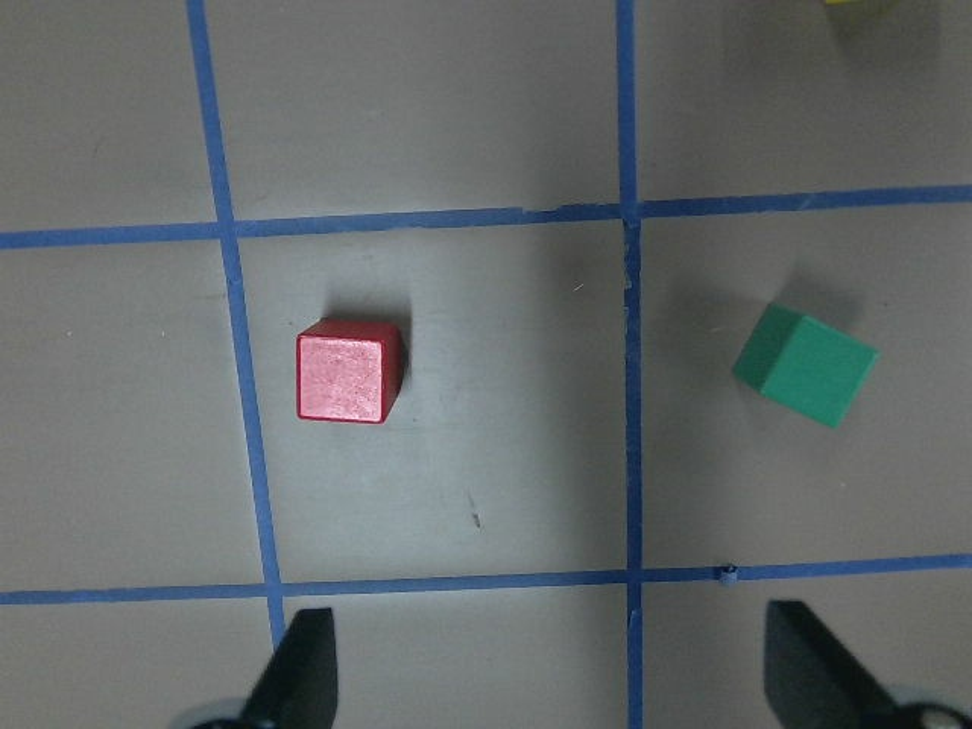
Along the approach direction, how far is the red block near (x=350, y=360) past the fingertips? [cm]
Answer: 22.8 cm
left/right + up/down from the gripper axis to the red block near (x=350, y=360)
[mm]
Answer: Left 91 mm / up 35 mm
